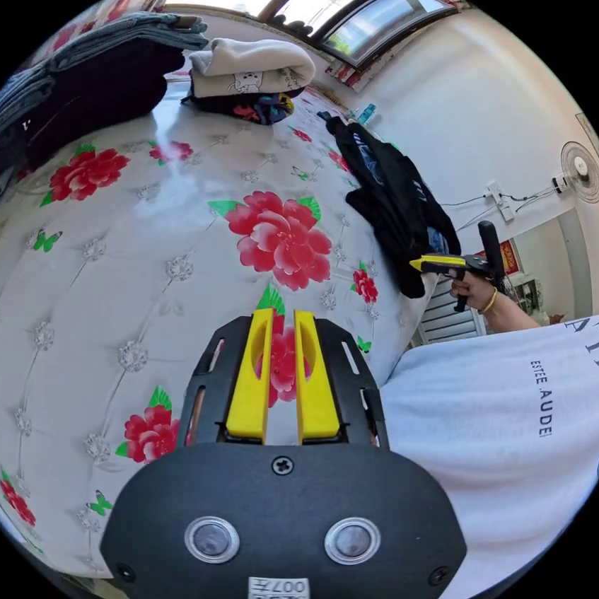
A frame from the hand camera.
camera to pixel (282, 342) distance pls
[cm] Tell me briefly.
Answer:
Estimated at 27.7 centimeters.
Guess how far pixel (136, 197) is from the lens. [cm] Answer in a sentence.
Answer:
It's 22.5 centimeters away.
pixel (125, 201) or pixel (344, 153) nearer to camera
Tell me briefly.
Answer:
Looks like pixel (125, 201).
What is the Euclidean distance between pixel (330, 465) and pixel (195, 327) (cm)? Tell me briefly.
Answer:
Approximately 22.7 centimeters.
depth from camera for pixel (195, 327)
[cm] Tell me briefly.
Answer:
22.3 centimeters, roughly.
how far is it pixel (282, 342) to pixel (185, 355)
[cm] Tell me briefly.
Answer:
Around 13.2 centimeters.
